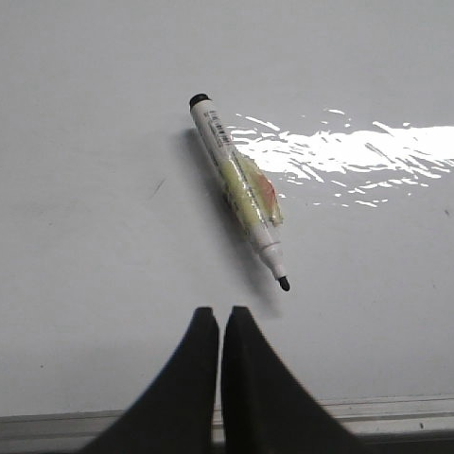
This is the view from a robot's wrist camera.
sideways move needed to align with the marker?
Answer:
Should be 17 mm right.
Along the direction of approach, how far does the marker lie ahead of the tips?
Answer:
Roughly 152 mm ahead of the tips.
